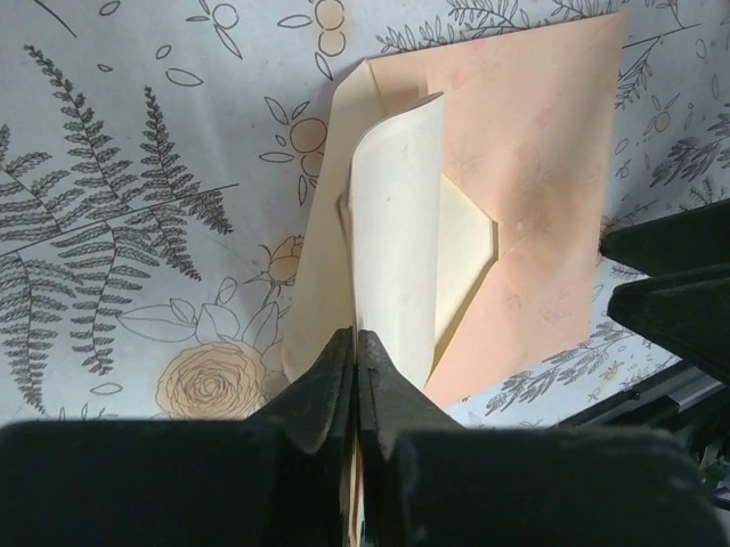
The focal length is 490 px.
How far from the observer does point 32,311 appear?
0.482ft

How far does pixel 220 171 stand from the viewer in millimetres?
154

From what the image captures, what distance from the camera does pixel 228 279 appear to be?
0.169m

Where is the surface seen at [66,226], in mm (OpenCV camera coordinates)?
(-87, -14, 142)

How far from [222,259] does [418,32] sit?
0.100m

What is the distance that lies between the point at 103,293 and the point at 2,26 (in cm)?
7.5

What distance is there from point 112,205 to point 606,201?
0.688 feet

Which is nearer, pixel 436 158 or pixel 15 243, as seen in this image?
pixel 15 243

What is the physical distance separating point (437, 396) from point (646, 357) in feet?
0.518

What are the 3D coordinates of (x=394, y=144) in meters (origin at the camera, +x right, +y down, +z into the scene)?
(0.009, -0.039, 0.150)

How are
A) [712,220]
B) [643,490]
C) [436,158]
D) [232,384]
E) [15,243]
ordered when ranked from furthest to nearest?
[712,220] → [232,384] → [436,158] → [15,243] → [643,490]

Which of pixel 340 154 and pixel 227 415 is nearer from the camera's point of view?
pixel 340 154

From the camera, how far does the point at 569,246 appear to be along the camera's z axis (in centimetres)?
22.3

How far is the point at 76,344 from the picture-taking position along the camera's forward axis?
0.156 m

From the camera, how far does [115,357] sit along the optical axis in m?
0.163

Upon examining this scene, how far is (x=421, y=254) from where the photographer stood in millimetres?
176

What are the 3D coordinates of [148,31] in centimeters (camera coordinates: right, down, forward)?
(-5.9, -6.6, 13.2)

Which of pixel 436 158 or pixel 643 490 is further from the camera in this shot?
pixel 436 158

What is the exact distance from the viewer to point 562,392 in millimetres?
282

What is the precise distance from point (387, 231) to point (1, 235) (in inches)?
4.38

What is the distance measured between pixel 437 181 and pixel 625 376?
214 millimetres

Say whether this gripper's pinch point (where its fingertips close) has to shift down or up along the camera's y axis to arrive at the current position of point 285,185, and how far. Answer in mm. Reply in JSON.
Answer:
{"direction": "up", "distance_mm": 50}

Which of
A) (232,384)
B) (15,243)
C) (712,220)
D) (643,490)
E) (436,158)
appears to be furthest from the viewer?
(712,220)

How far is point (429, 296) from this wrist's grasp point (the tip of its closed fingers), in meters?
0.053

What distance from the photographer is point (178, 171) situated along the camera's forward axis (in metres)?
0.149

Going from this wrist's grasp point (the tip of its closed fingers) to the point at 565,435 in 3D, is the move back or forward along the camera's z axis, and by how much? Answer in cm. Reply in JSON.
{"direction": "back", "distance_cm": 11.6}

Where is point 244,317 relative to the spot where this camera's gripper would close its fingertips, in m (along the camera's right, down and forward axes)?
(-0.041, -0.004, 0.029)
